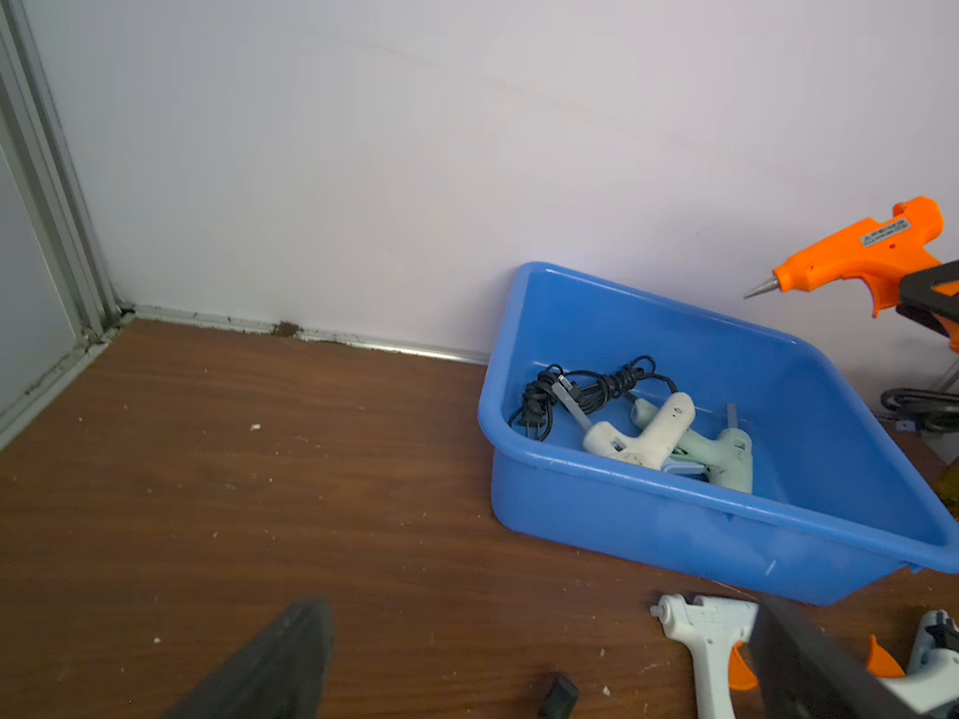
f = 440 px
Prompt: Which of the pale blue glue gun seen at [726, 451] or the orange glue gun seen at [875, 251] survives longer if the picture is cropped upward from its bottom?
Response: the orange glue gun

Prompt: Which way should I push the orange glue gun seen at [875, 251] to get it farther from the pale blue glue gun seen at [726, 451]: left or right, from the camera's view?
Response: right

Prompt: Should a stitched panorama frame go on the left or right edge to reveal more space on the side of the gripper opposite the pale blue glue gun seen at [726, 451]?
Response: left

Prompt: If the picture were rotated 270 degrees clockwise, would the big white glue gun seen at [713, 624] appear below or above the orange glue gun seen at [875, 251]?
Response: below

